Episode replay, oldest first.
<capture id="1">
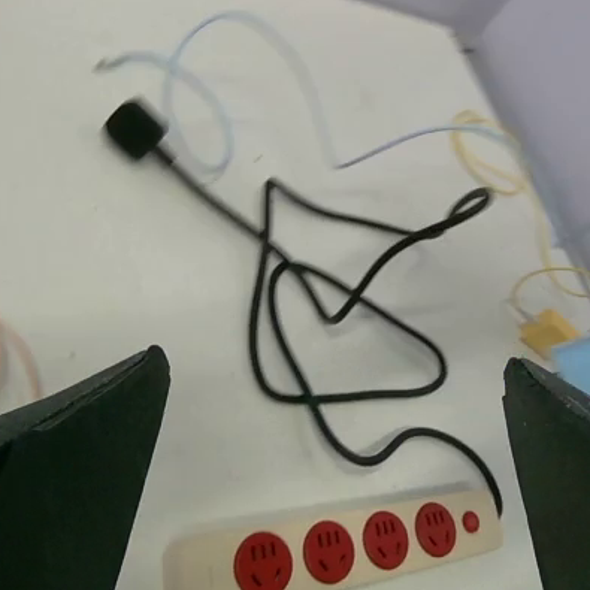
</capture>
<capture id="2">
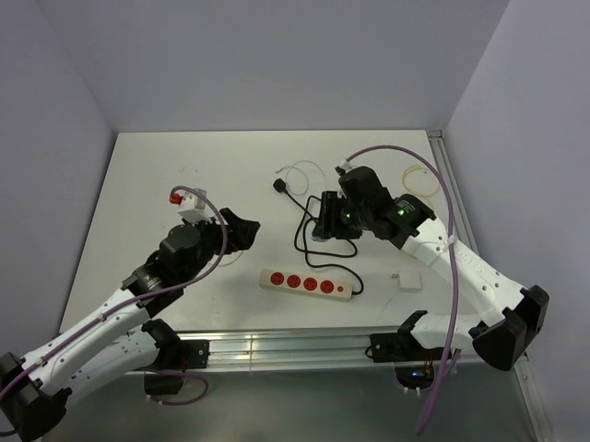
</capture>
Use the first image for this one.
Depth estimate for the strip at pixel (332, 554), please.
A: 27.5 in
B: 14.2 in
B
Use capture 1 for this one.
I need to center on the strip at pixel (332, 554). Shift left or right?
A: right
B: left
B
